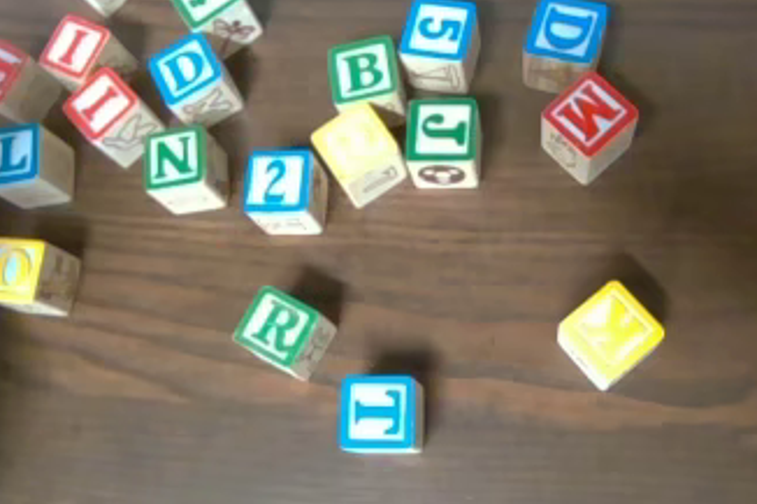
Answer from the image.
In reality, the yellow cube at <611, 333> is 1.4 inches wide.
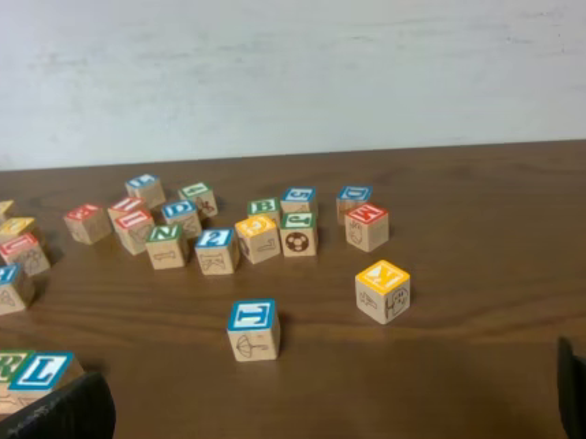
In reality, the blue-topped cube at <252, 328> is 1.4 inches wide.
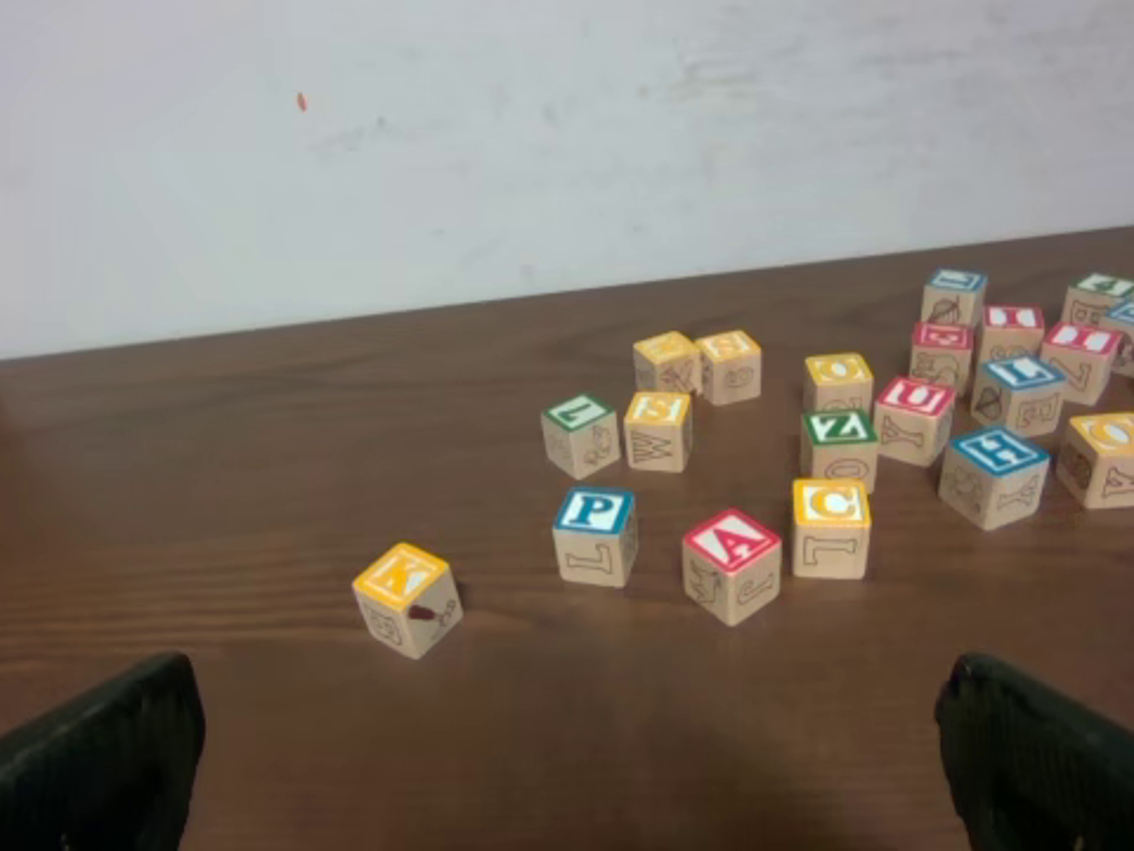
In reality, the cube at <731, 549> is 1.7 inches wide.
